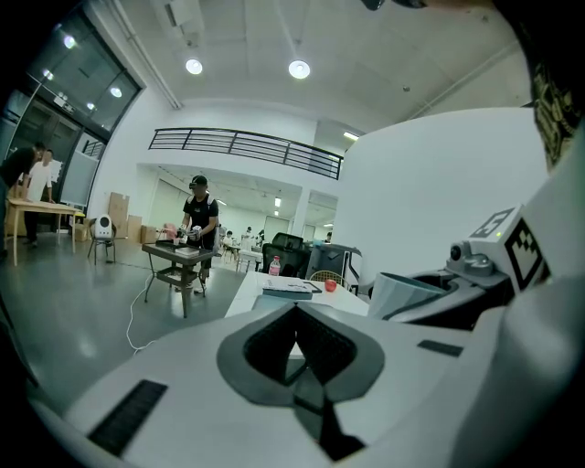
Operator: What is the distance between the surface at (350, 119) and the surface at (256, 159), measured point to point? (Unit: metres) Number only.
Robot: 3.04
Operator: distance camera the surface at (201, 257)
(Unit: metres) Number only.
Robot: 1.30
Operator: Need depth of the surface at (256, 159) from the camera. (Unit: metres) Number only.
Robot: 3.07
Operator: The surface at (322, 299) is it farther from camera than the surface at (350, 119)? Answer yes or no.
Robot: no
Operator: Is it the surface at (339, 262) or the surface at (260, 220) that's closer to the camera?
Robot: surface at (339, 262)
Operator: How far away does the surface at (235, 271) sit from the point where this was shot? (Unit: metres) Number only.
Robot: 3.25
